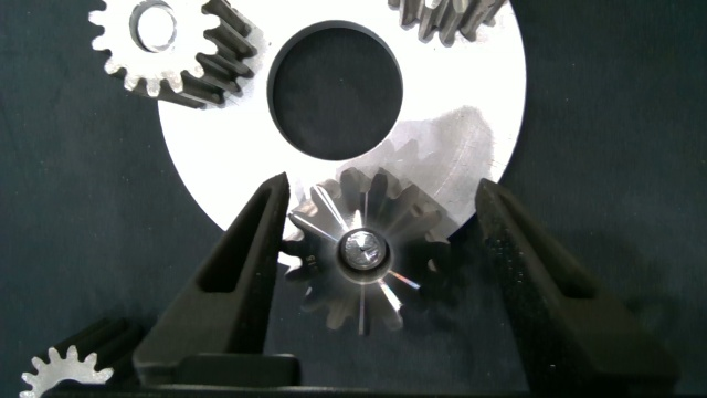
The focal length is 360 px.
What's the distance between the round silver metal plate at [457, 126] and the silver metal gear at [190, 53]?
Approx. 9.5 cm
